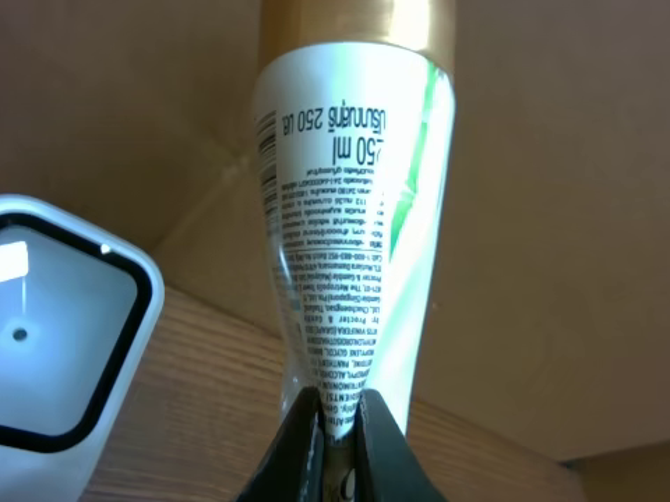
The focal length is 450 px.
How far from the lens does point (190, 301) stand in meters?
0.333

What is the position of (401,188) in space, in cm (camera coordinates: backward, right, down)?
(-9.7, 1.4, -1.3)

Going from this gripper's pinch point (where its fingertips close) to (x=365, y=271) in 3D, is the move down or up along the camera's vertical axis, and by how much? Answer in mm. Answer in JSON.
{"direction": "up", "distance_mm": 30}

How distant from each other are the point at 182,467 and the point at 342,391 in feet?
0.754

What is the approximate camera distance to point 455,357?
0.432 meters

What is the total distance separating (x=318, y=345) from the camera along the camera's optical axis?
92 mm

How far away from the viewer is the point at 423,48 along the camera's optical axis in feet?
0.332

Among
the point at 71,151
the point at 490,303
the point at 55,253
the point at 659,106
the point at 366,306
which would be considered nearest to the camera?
the point at 366,306

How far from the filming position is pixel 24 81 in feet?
0.728

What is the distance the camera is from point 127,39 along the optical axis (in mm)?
207

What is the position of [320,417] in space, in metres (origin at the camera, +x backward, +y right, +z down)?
(-0.087, -0.003, 0.032)

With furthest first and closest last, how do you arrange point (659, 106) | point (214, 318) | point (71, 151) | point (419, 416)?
point (419, 416) → point (214, 318) → point (71, 151) → point (659, 106)

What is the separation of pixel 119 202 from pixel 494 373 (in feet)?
1.239

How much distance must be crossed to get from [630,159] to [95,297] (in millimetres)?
289

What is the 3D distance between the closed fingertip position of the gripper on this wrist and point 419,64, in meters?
0.078

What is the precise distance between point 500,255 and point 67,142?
28.3 centimetres

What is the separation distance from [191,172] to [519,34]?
18.7 cm

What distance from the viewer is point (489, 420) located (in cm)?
54.6

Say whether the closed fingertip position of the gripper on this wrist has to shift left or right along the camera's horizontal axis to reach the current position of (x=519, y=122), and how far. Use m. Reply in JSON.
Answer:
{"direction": "right", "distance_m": 0.097}

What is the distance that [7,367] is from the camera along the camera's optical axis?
0.574 feet

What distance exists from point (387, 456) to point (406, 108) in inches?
2.75

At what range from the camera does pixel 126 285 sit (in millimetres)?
210

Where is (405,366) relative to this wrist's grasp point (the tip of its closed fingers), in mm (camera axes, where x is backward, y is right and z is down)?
(-2, 14, -10)

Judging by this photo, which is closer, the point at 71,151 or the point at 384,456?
the point at 384,456

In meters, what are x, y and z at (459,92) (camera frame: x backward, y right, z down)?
(-0.226, 0.063, -0.080)

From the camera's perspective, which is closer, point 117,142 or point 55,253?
point 55,253
